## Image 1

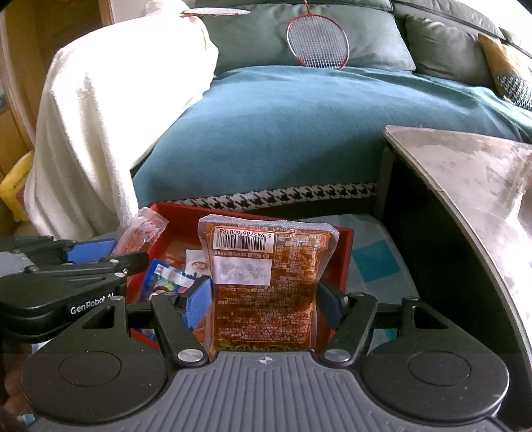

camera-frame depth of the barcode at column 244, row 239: 13.5 cm
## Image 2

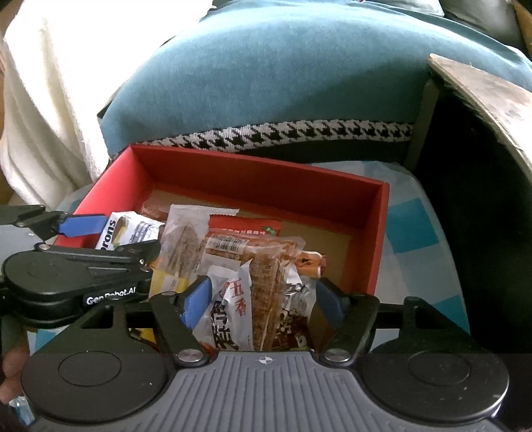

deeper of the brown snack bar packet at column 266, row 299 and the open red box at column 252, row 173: the open red box
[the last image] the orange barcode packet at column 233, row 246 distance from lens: 18.7 cm
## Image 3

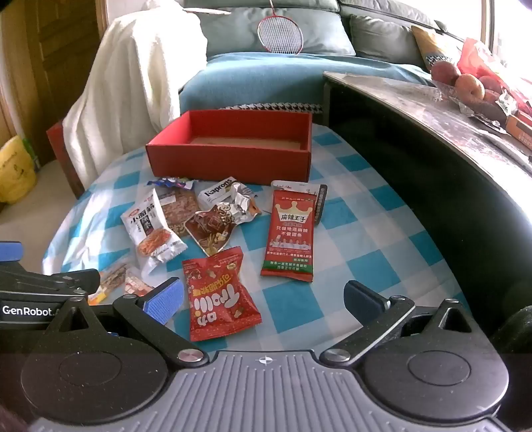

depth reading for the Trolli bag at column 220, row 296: 26.6 cm
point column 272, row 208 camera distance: 36.9 cm
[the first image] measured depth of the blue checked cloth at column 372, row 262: 30.6 cm
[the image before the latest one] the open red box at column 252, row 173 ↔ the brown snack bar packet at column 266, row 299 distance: 11.7 cm
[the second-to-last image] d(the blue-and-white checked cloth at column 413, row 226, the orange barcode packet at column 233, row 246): 18.3 cm
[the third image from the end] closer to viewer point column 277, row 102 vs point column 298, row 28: point column 277, row 102
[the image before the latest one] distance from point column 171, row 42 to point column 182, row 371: 33.0 cm
